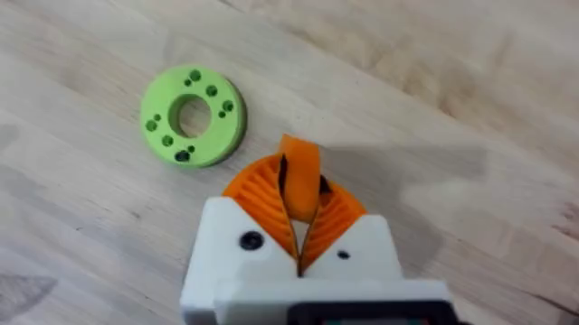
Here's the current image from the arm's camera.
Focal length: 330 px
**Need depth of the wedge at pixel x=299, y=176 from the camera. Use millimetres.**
181 millimetres

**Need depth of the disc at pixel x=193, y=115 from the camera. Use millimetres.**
301 millimetres

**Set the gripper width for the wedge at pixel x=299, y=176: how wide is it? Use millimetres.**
23 millimetres

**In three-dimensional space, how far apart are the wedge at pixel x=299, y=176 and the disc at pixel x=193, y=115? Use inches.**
6.3 inches

